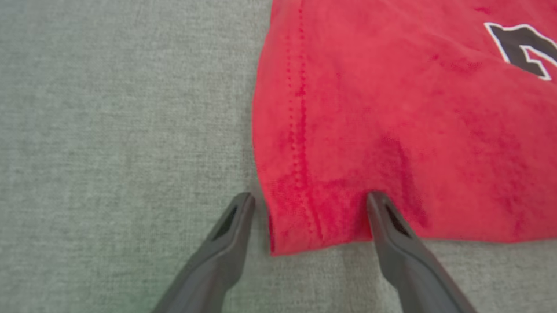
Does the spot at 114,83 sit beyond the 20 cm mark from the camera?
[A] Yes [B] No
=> B
